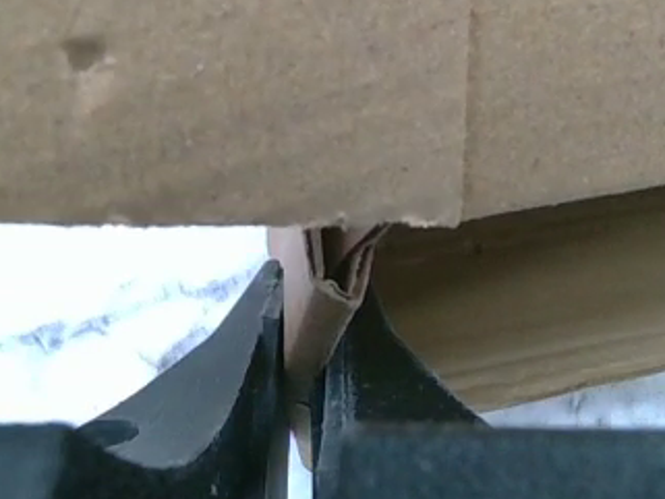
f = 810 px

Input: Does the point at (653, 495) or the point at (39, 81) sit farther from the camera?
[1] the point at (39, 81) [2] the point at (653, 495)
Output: [1] the point at (39, 81)
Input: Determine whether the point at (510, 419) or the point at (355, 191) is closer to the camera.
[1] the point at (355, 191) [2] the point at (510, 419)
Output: [1] the point at (355, 191)
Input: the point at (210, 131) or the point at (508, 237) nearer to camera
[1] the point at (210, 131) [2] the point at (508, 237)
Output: [1] the point at (210, 131)
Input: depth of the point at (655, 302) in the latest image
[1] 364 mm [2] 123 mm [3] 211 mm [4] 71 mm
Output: [3] 211 mm
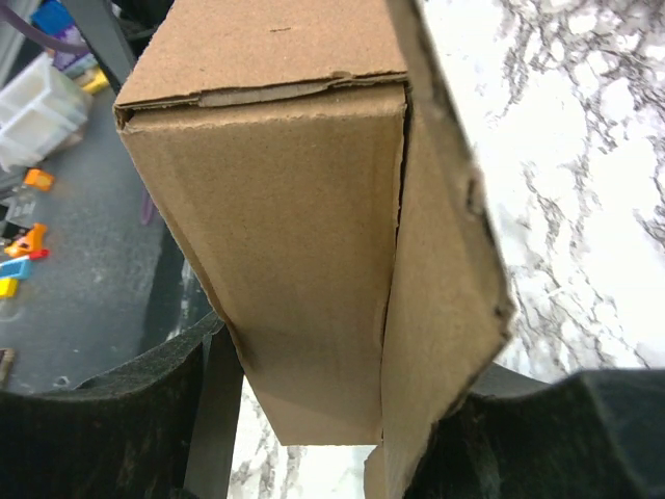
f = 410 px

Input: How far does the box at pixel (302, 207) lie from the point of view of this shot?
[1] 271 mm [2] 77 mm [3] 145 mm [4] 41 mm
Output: [2] 77 mm
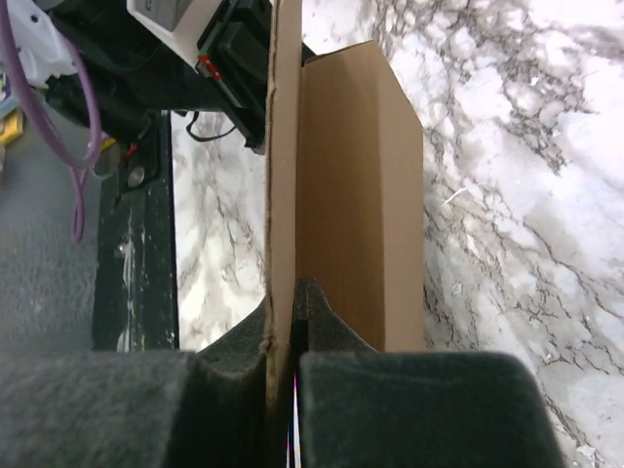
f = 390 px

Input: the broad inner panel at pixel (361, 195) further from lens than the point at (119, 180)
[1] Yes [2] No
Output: [2] No
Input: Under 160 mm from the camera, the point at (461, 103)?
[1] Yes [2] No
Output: [2] No
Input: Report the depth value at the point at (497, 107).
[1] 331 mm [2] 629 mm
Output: [1] 331 mm
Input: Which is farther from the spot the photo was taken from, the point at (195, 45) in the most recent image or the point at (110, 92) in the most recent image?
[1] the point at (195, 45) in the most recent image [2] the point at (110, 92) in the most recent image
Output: [2] the point at (110, 92) in the most recent image
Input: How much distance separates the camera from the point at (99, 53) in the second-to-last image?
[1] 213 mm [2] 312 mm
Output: [1] 213 mm
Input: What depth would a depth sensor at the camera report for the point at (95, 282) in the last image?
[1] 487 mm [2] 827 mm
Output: [1] 487 mm
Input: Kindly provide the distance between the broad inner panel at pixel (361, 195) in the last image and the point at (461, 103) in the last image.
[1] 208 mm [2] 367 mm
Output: [1] 208 mm
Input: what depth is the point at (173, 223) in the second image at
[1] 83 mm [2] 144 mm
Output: [1] 83 mm
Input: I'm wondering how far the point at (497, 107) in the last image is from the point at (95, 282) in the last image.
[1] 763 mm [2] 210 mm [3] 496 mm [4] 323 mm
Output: [3] 496 mm
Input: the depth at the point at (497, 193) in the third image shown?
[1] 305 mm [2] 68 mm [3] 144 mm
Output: [1] 305 mm
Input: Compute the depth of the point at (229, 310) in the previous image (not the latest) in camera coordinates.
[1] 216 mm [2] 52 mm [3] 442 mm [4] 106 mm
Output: [4] 106 mm
